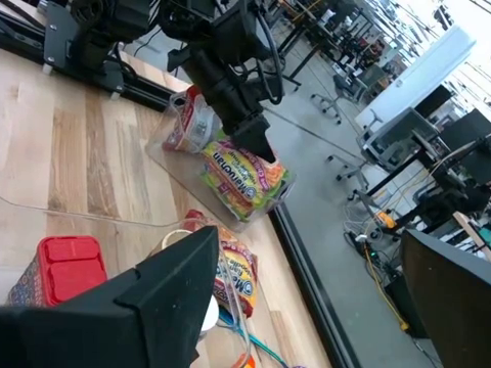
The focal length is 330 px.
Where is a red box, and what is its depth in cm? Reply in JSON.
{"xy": [65, 271], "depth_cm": 26.9}
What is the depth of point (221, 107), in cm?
48.4
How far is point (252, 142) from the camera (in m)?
0.458
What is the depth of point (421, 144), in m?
3.354
